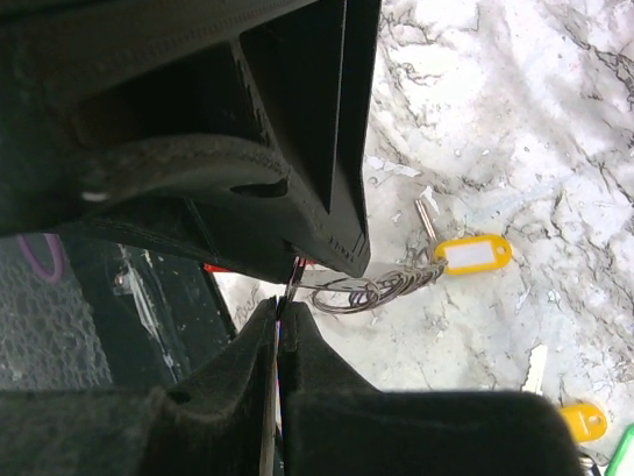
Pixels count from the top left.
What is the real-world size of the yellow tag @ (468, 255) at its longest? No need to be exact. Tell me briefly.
Around 4 cm long.
